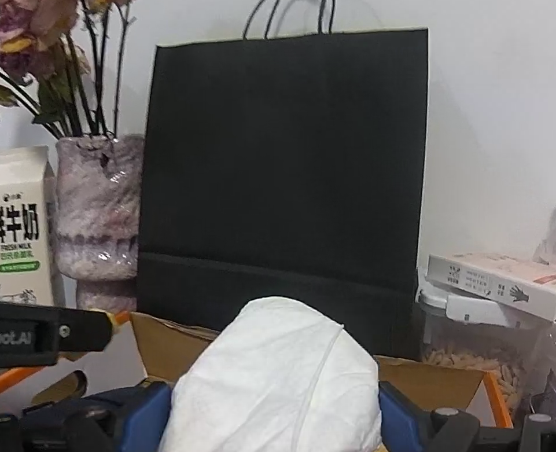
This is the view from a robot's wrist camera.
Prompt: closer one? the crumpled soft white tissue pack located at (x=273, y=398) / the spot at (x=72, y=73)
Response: the crumpled soft white tissue pack located at (x=273, y=398)

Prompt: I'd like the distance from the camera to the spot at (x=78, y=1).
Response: approximately 0.328 m

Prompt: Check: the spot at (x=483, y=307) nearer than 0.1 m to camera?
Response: no

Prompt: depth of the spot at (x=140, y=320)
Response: approximately 0.380 m

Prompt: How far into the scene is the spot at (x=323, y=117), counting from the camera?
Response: approximately 0.325 m

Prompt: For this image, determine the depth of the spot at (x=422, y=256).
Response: approximately 0.420 m

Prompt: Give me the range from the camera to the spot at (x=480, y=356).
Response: approximately 0.309 m

